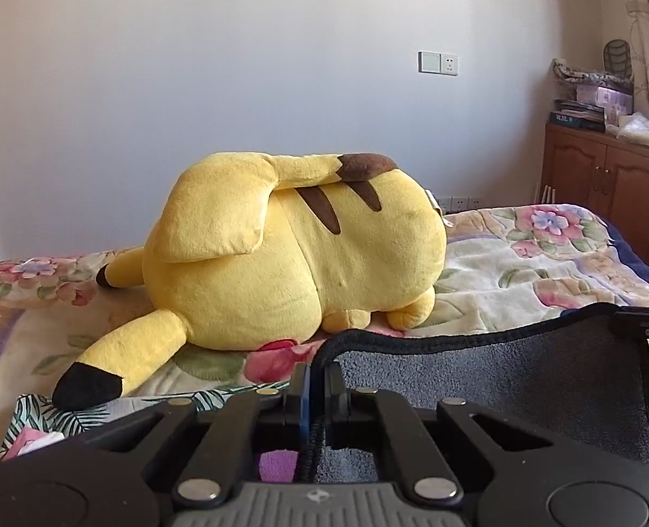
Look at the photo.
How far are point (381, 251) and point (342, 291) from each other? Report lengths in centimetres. About 6.5 centimetres.
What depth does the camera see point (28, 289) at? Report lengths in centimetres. About 53.2 centimetres.
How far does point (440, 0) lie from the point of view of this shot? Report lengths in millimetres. 1268 millimetres, roughly.
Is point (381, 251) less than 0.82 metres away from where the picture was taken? yes
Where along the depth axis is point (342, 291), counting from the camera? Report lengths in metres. Around 0.472 metres.
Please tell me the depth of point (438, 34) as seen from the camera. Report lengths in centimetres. Estimated at 132.7 centimetres.
